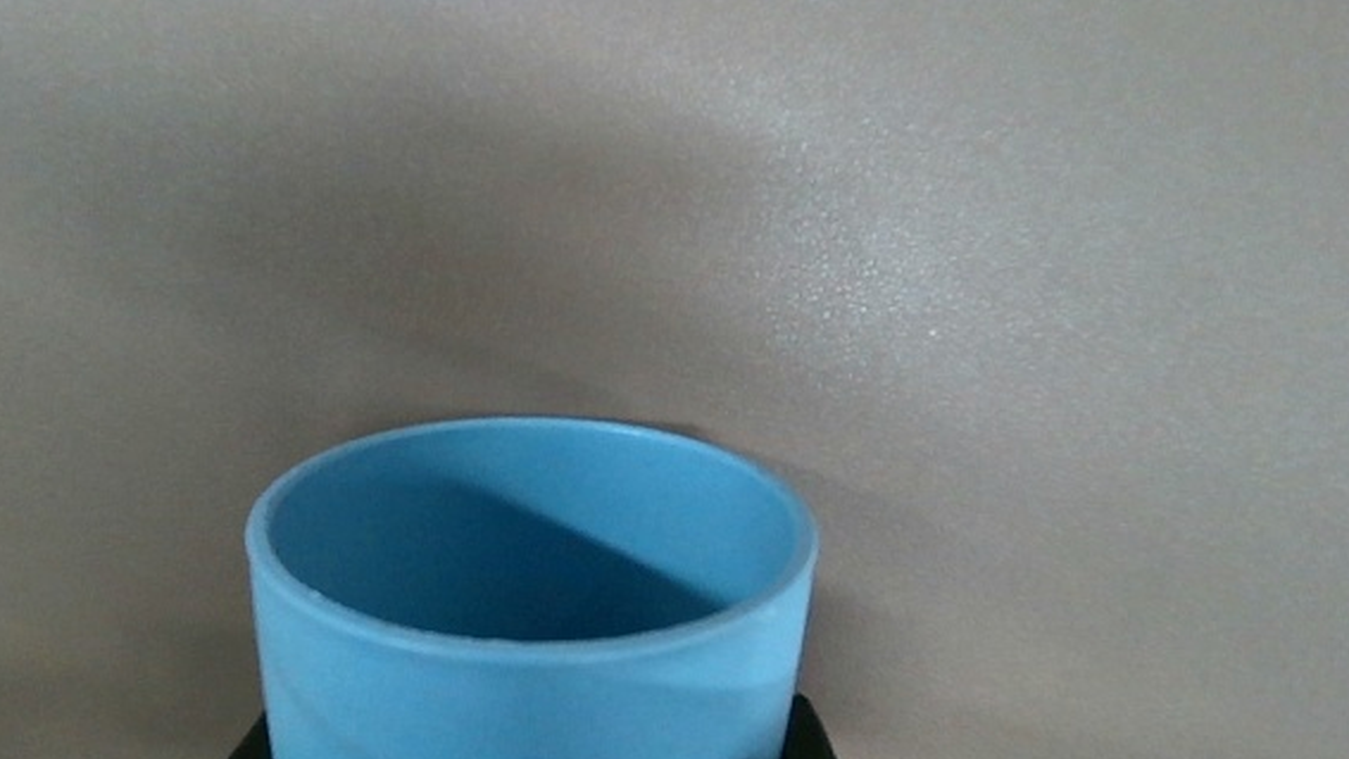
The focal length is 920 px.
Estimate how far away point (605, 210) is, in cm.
15.8
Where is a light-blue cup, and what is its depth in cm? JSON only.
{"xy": [534, 619], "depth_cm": 17.0}
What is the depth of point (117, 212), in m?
0.161
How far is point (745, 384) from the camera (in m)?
0.163
